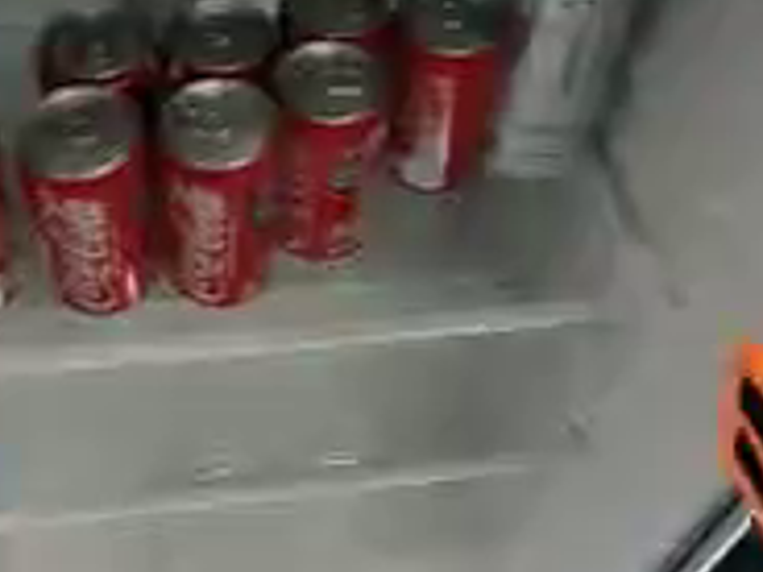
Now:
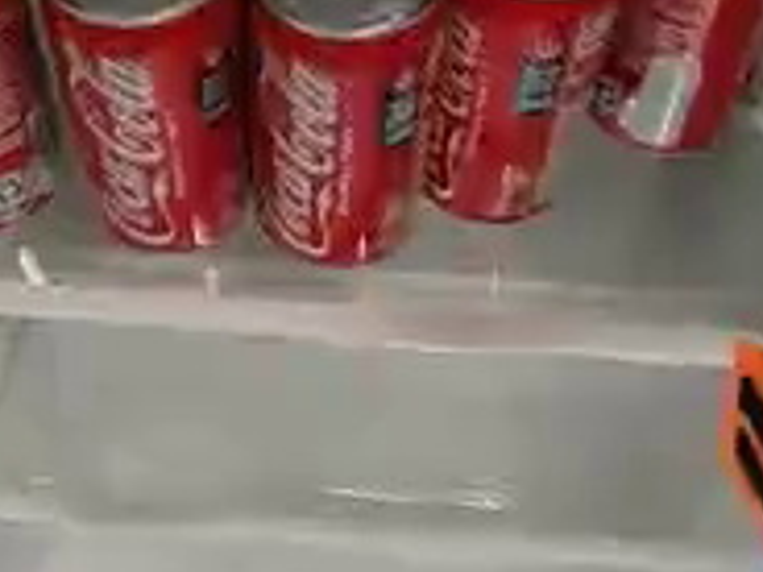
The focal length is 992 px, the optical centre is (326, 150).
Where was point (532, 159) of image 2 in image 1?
[349, 216]
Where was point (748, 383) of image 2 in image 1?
on the gripper
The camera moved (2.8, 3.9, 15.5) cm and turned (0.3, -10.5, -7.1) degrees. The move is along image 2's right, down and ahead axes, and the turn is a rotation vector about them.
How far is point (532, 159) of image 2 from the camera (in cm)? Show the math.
Match in image 1: (349, 216)
Lens distortion: small
Corrected for the turn = (349, 216) rotated by (-0.3, 10.5, 7.1) degrees = (524, 236)
Shift in y = 236 - 159 = 77 px
Pixels from centre = 236 - 150 = 86 px
Depth = (focal length * move down - pixels from centre * move ahead) / shift = (992 * 3.9 - 86 * 15.5) / 77 = (3868.8 - 1333) / 77 = 2535.8 / 77 = 32.9 cm
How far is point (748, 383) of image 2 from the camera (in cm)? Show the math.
Match in image 1: it moves with the camera, so can't triangulate
Depth by eye ≈ 16.8 cm
